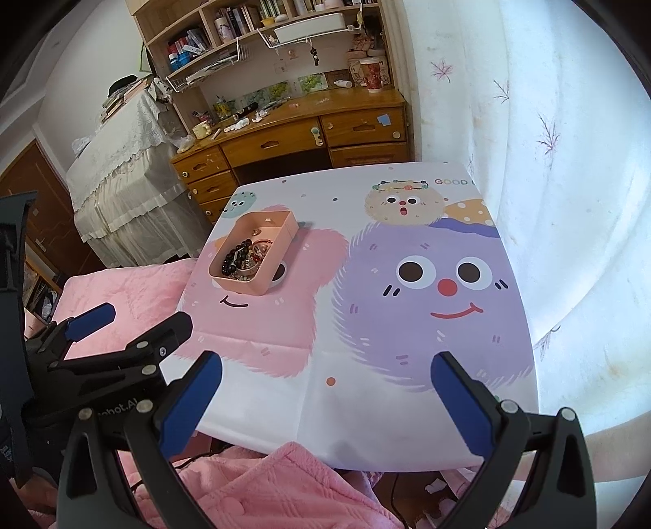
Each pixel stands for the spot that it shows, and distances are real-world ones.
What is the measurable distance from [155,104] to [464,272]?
5.268 ft

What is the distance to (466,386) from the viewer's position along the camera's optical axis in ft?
0.262

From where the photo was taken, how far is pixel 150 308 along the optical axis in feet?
2.255

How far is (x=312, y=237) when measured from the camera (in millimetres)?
496

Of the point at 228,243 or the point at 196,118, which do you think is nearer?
the point at 228,243

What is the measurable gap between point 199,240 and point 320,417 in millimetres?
1492

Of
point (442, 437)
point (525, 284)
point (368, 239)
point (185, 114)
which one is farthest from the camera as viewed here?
point (185, 114)

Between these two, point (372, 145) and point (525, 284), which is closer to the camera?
point (525, 284)

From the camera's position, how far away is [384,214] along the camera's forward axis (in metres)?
0.487

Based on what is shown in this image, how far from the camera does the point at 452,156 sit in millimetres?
561

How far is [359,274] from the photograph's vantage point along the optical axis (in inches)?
16.46

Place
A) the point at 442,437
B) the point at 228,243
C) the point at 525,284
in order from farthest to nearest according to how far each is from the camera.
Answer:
1. the point at 228,243
2. the point at 525,284
3. the point at 442,437

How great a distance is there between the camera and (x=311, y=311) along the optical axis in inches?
15.71

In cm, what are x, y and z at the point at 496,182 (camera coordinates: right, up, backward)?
(32.3, 18.7, -36.5)

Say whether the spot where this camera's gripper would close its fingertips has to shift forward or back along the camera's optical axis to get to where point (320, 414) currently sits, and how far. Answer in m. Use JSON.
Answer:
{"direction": "forward", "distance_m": 0.173}

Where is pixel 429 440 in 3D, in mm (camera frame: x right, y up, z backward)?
(130, -203, -247)

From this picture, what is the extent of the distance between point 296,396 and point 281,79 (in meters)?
1.574

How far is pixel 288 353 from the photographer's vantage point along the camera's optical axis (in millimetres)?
366

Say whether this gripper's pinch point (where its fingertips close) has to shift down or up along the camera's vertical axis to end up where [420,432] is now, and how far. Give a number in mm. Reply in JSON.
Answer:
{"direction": "down", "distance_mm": 156}

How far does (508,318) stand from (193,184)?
1471 mm

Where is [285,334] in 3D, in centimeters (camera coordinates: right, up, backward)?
(-6.6, -8.6, -38.6)

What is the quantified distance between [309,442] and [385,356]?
0.160 metres

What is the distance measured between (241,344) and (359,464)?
0.869 feet

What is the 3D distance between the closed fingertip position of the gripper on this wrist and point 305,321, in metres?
0.265

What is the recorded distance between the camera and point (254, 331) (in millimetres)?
402

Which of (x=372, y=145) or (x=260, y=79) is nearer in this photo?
(x=372, y=145)

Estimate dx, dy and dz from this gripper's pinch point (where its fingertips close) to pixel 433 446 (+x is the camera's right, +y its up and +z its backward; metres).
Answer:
(0.134, -0.173, -0.111)
